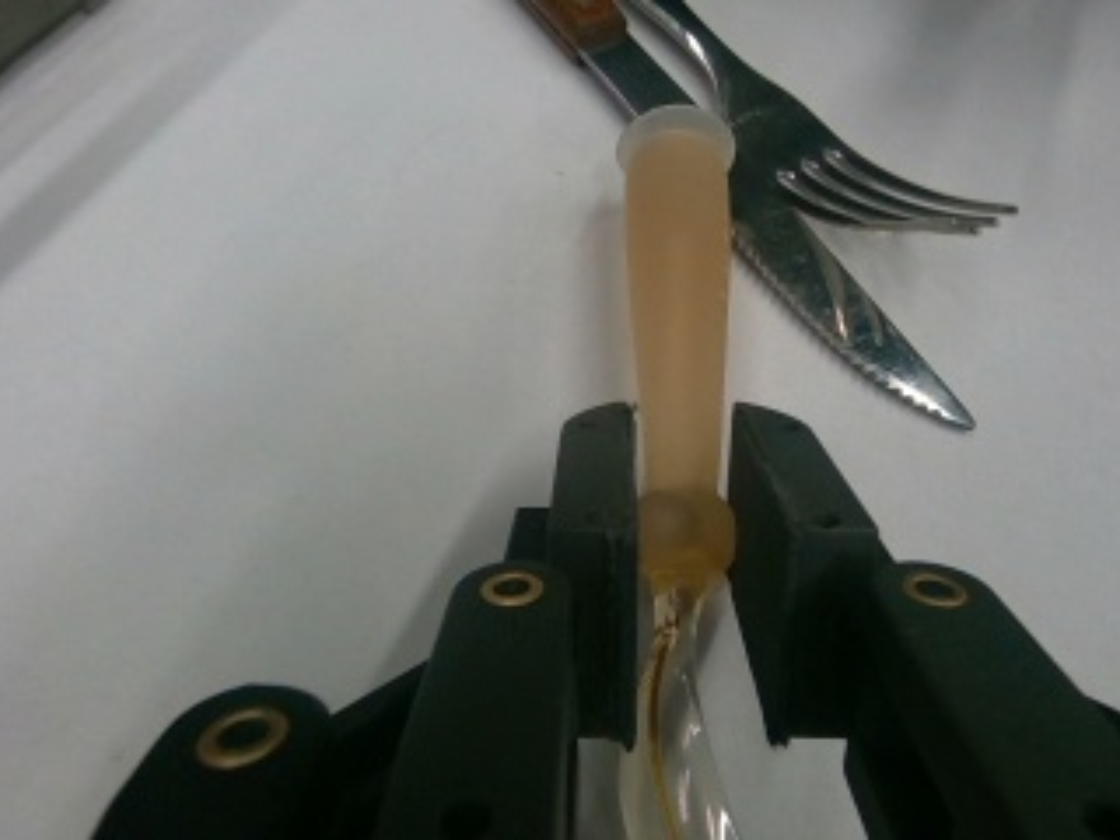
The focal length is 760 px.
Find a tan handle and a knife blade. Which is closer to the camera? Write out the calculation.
Tan handle: pixel (677, 148), depth ≈ 11.3 cm
Knife blade: pixel (778, 246), depth ≈ 14.3 cm
Comparison: 11.3 < 14.3
Closer: tan handle
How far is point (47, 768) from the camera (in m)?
0.097
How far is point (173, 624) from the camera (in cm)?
10.6
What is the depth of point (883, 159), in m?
0.160
